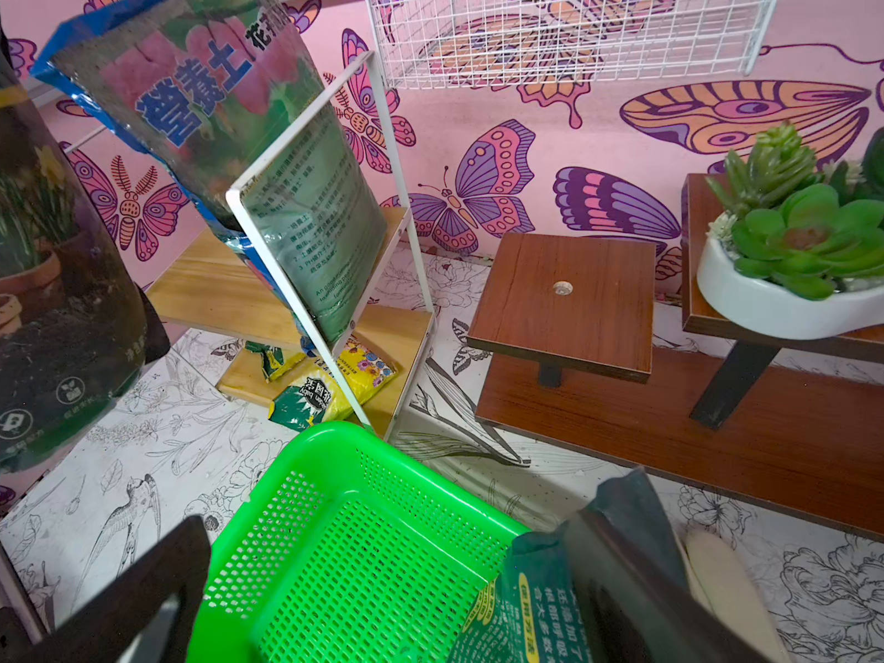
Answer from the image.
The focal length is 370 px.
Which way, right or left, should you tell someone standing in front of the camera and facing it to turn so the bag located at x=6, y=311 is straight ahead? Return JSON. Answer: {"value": "right"}
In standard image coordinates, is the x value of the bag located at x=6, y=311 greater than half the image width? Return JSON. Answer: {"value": "no"}
